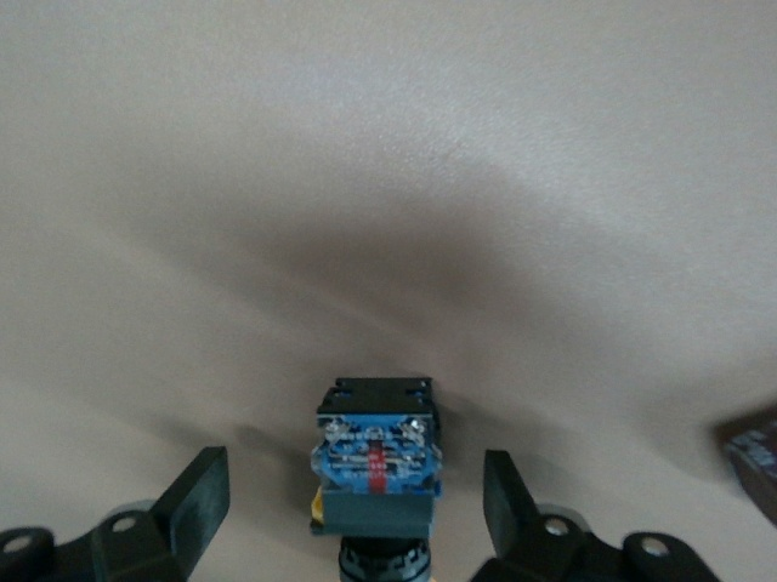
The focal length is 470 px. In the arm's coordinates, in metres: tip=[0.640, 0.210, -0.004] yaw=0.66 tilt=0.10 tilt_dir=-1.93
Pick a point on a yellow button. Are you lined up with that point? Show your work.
Yellow button: at (375, 466)
Where the gripper would land: (360, 463)
Offset right in the image ≈ 0.009 m
Offset up in the image ≈ 0.017 m
Image right, in the arm's axes = (cos(yaw), sin(yaw)) = (cos(0.66), sin(0.66)) = (0.790, 0.613)
Image up, in the arm's axes = (-sin(yaw), cos(yaw)) = (-0.613, 0.790)
Move = offset right * image right + offset up * image up = 0.009 * (0.790, 0.613) + 0.017 * (-0.613, 0.790) = (-0.003, 0.019) m
Target = tip + move = (0.640, 0.210) + (-0.003, 0.019) = (0.637, 0.229) m
Distance to move = sqrt((-0.003)^2 + 0.019^2) = 0.019 m
Lined up (within 0.02 m)? 0.019 < 0.02, so yes
